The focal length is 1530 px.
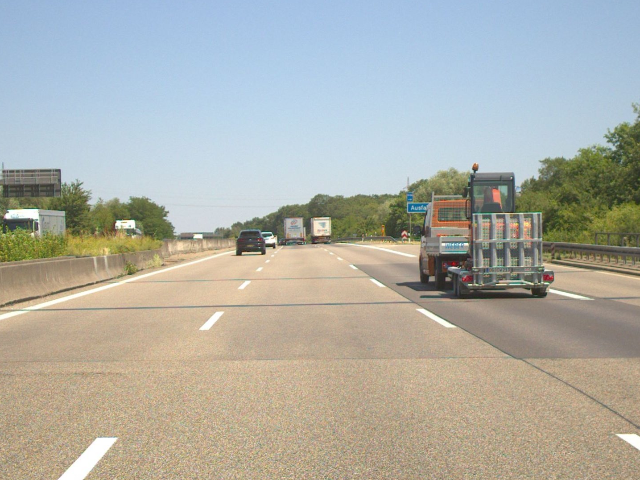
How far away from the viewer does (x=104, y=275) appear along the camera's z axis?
4593cm

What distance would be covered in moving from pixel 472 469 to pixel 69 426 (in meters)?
3.61

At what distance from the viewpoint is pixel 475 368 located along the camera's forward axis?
16819 millimetres

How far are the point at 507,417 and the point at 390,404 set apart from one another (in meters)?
1.30

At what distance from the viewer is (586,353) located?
61.5 ft

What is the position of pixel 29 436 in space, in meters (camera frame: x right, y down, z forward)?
(-2.17, 1.45, 11.40)

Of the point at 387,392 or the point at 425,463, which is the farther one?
the point at 387,392

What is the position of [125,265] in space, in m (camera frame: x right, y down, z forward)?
(-6.64, 0.85, 52.04)

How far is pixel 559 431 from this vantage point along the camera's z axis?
11.6m

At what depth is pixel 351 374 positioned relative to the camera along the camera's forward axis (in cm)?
1597

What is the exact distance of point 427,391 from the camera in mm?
14479

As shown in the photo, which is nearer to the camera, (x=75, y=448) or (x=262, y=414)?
(x=75, y=448)

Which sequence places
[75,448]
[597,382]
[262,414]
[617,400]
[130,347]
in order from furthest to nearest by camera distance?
[130,347] → [597,382] → [617,400] → [262,414] → [75,448]

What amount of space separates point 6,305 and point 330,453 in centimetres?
2102

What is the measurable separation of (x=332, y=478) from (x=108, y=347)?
35.2ft

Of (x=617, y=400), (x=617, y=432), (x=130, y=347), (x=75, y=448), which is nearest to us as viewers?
(x=75, y=448)

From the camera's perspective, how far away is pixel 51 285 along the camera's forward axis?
36.5 metres

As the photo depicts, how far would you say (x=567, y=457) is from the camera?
34.0ft

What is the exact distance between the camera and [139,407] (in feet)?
43.2

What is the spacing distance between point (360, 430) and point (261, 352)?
7.39 m

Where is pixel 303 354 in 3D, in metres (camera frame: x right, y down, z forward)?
(-0.20, 1.40, 18.74)

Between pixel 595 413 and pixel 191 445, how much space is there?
3666mm

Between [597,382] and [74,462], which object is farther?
[597,382]
